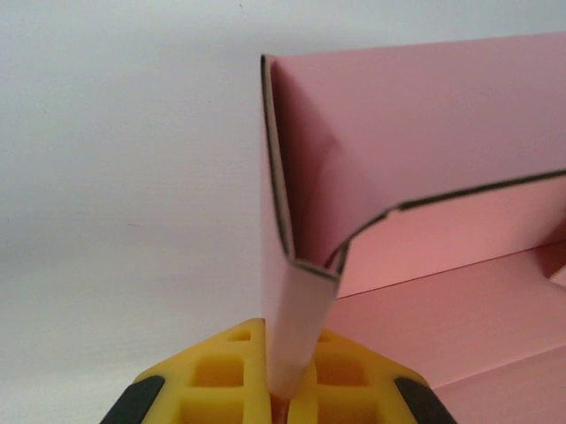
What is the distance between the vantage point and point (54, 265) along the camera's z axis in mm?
211

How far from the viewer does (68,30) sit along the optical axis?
0.250 meters

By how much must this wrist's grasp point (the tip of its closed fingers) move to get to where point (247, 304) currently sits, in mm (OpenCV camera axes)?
(-24, 29, 145)

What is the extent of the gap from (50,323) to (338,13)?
13.60 inches

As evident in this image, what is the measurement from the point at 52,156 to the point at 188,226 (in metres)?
0.099

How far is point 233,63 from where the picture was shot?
0.284 metres

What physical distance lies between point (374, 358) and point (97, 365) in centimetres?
19.4

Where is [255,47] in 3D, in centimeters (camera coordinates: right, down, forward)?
(-2.1, -14.0, 29.4)

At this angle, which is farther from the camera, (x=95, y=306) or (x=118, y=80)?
(x=118, y=80)

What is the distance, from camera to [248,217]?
25.5 cm

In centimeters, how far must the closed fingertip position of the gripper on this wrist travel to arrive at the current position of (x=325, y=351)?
2.2

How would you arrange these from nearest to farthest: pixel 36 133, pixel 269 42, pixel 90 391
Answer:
pixel 90 391
pixel 36 133
pixel 269 42

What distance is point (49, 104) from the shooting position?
23.3 cm

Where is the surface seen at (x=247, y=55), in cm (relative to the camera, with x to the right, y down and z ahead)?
(-2.8, -13.2, 29.0)

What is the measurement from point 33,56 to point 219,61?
0.130m

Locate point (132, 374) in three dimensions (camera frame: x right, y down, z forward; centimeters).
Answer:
(-8.9, 9.8, 20.8)

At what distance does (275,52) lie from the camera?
0.981ft

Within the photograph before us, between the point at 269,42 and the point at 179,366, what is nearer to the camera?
the point at 179,366

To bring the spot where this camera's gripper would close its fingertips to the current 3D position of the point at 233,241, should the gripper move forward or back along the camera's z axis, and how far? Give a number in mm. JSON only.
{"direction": "forward", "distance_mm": 154}

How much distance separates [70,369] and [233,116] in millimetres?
201

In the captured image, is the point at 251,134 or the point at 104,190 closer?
the point at 104,190

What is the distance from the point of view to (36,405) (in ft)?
0.626

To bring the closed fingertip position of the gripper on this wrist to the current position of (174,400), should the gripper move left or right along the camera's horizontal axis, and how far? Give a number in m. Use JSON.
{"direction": "left", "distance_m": 0.019}

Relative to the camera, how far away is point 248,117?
0.275 metres

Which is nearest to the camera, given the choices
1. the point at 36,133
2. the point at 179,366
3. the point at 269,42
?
the point at 179,366

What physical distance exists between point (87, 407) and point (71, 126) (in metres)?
0.177

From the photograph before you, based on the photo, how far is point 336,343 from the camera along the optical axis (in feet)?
0.254
